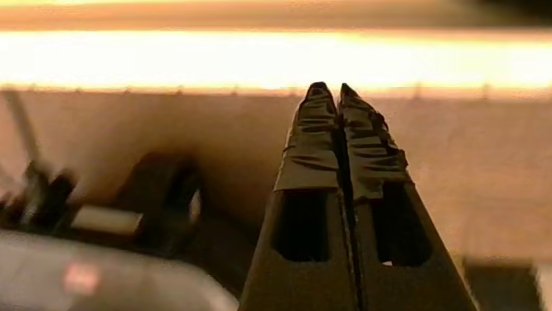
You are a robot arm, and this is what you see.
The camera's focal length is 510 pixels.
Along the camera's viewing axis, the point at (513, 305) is 0.68m out.
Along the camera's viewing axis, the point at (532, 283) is 0.66m out.
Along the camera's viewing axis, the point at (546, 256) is 0.64m out.
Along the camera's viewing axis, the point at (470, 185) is 0.63m out.
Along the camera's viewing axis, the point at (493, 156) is 0.61m out.
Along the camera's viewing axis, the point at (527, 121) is 0.58m out.
